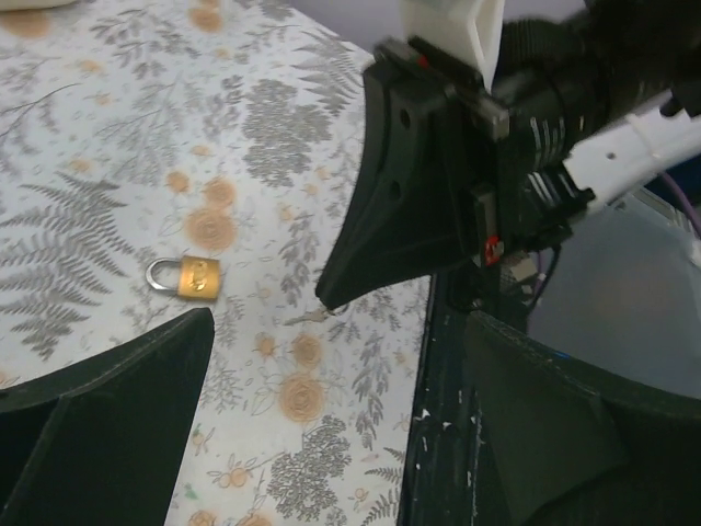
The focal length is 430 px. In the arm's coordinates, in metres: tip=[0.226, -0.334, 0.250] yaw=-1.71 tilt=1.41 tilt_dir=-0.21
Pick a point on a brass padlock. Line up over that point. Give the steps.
Brass padlock: pixel (198, 284)
Going straight down, the gripper lands at: (218, 422)
Error right in the image ≈ -0.035 m
Error up in the image ≈ 0.104 m
Image right, in the arm's axes = (cos(yaw), sin(yaw)) = (cos(-1.71), sin(-1.71)) = (-0.139, -0.990)
Image up, in the arm's axes = (-sin(yaw), cos(yaw)) = (0.990, -0.139)
Move = error right * image right + error up * image up = -0.035 * (-0.139, -0.990) + 0.104 * (0.990, -0.139) = (0.108, 0.020) m
New position = tip + move = (0.226, -0.334) + (0.108, 0.020) = (0.334, -0.314) m
Distance to move = sqrt(0.108^2 + 0.020^2) = 0.110 m
Lined up before moving (within 0.02 m)? 0.110 >= 0.02, so no
